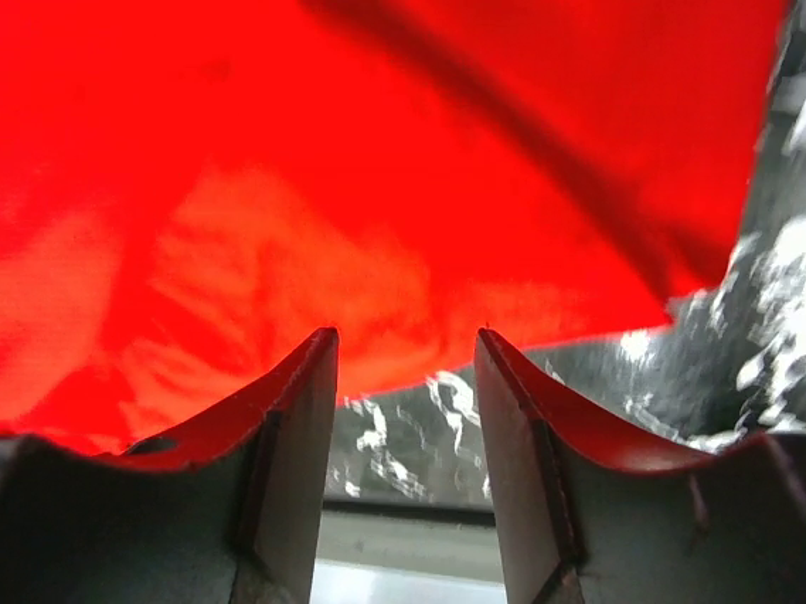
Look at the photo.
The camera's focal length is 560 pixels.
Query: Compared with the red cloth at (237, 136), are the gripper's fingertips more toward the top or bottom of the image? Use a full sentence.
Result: The gripper's fingertips are nearer the bottom of the image than the red cloth at (237, 136).
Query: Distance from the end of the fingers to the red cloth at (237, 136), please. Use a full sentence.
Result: The red cloth sits 2.9 in from the gripper's fingertips.
